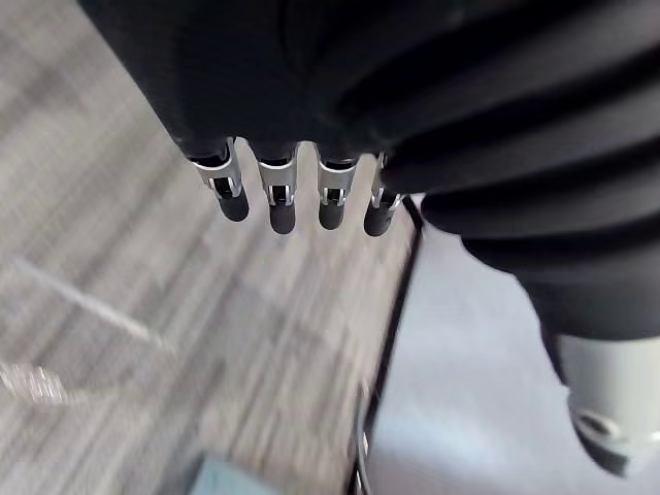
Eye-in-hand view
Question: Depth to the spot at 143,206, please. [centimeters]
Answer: About 57.9 cm

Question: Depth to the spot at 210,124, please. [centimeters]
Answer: About 9.1 cm

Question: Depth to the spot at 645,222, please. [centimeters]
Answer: About 7.2 cm

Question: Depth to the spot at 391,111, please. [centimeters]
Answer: About 6.5 cm

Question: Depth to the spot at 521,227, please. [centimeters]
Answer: About 6.9 cm

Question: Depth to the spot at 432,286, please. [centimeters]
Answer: About 112.1 cm

